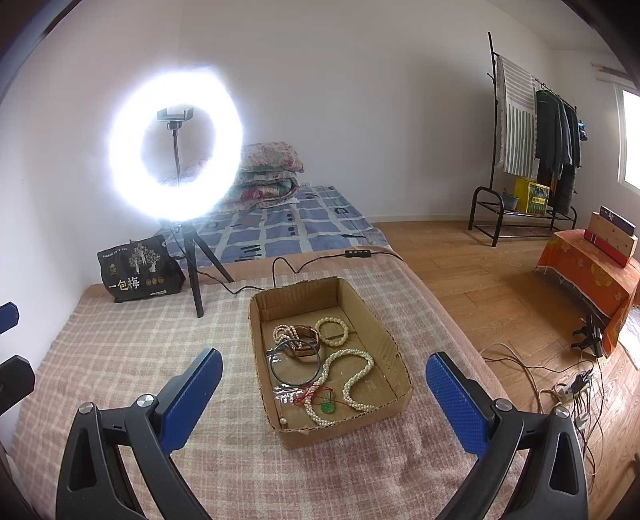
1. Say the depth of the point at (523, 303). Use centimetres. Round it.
I'd estimate 92 cm.
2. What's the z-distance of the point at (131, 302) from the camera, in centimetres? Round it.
Depth: 50 cm.
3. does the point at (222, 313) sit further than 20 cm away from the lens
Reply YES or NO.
YES
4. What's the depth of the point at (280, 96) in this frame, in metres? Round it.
1.27 m or so.
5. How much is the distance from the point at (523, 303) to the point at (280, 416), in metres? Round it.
About 1.24 m, straight-line.
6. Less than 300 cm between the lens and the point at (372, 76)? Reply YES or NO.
YES
